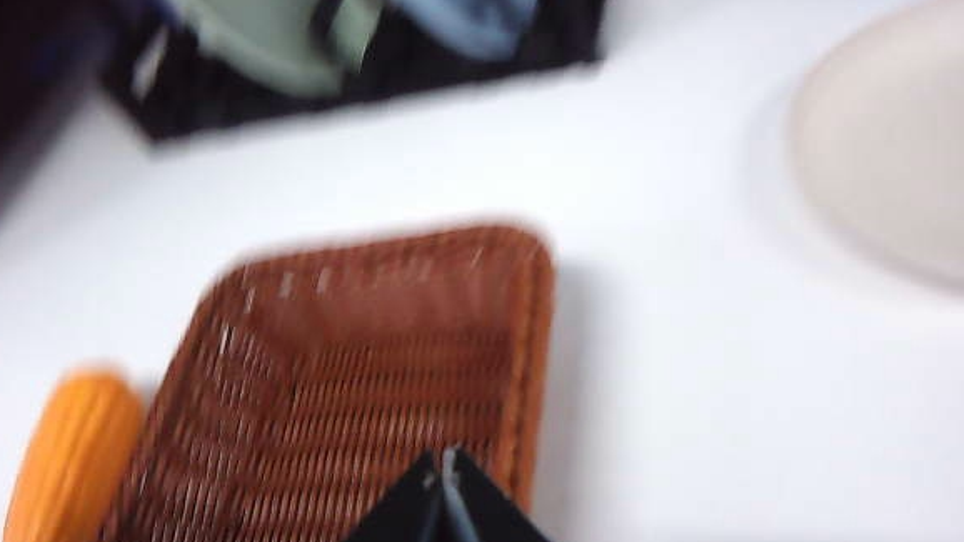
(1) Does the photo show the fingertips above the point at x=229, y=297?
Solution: No.
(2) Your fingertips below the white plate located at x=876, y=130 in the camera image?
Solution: Yes.
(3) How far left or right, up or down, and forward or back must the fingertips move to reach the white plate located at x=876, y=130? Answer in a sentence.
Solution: I'd say 8.6 in to the right, 1.0 in up and 10.8 in forward.
